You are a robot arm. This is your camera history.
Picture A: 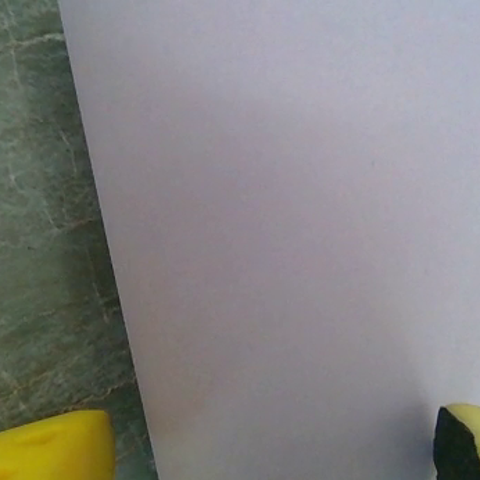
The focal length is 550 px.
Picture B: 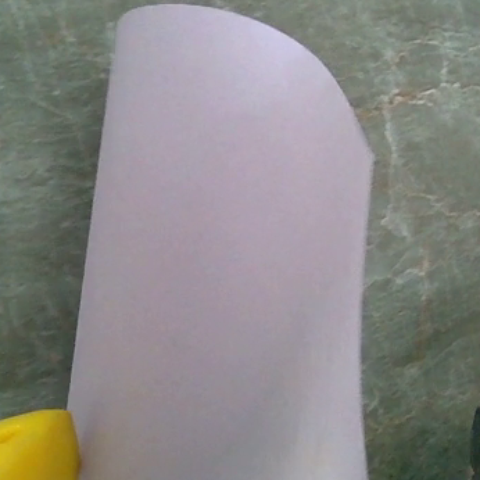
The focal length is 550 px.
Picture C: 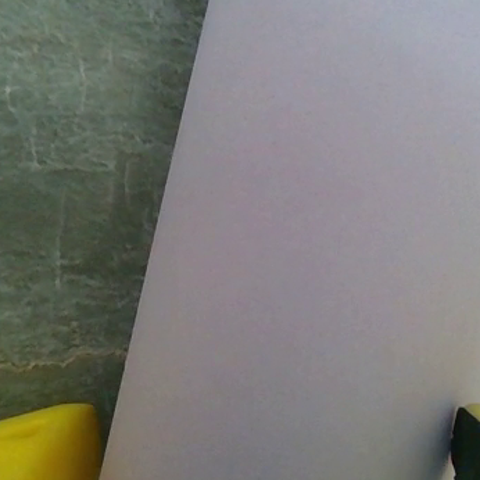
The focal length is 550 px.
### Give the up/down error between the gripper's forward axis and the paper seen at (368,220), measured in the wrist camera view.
Up by 34mm

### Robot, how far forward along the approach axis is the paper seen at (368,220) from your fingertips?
14mm

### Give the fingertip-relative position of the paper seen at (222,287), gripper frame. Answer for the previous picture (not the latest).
Left by 10mm, then up by 14mm, then forward by 25mm

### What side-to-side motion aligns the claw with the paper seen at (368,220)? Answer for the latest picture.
Right by 16mm

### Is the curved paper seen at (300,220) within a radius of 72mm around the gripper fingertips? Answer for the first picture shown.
Yes

